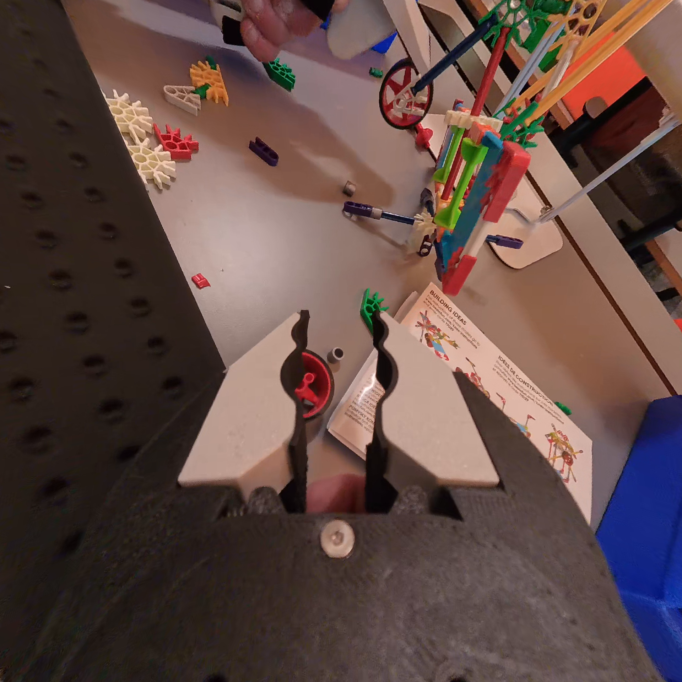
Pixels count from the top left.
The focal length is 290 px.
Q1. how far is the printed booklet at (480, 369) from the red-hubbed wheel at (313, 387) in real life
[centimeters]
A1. 14 cm.

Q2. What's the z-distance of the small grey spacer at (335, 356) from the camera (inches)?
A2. 7 in.

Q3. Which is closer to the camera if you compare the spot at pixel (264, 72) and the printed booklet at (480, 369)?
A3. The printed booklet at (480, 369).

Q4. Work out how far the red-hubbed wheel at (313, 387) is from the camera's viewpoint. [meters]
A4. 0.17 m.

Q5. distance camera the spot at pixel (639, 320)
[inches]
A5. 17 in.

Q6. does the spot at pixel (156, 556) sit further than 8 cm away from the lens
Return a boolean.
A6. False

